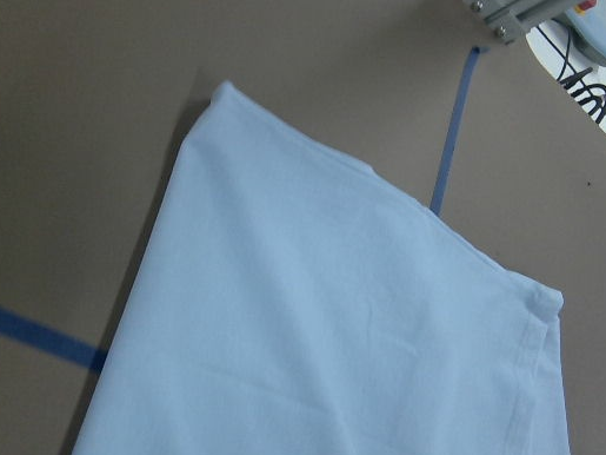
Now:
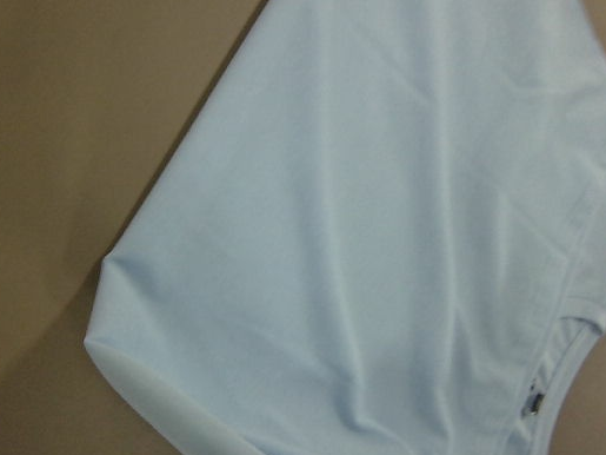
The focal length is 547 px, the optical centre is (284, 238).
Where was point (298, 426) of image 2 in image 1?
out of view
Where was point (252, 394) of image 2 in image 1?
out of view
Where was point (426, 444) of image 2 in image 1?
out of view
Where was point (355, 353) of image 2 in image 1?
out of view
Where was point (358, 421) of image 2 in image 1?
out of view
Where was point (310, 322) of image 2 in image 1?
out of view
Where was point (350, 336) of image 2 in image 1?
out of view
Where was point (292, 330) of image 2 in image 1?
out of view
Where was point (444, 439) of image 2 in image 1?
out of view
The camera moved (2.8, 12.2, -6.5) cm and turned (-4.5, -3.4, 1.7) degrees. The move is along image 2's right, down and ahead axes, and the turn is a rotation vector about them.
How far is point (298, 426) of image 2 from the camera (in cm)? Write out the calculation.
Match in image 1: out of view, so can't triangulate
Estimated depth ≈ 31.5 cm
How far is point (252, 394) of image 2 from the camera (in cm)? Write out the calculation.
Match in image 1: out of view, so can't triangulate
Estimated depth ≈ 30.3 cm
